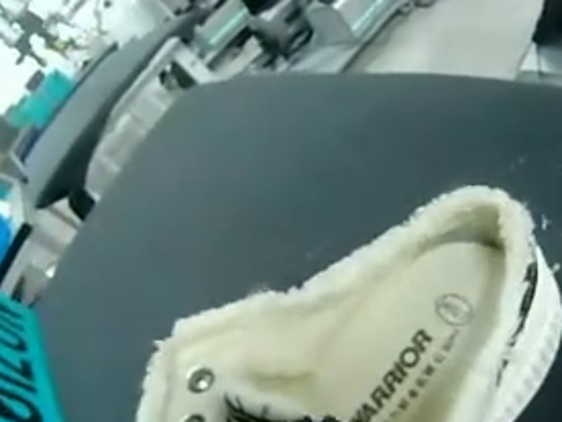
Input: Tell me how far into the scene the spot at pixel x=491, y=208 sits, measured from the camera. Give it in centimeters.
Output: 14.9 cm
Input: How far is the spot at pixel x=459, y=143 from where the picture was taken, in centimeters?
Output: 24.1 cm
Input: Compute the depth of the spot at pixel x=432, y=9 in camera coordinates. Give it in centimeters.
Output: 183.9 cm
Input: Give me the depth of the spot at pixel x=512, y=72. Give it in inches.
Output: 50.5 in
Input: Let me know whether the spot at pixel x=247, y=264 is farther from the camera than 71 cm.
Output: no
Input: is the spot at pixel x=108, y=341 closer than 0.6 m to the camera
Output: yes
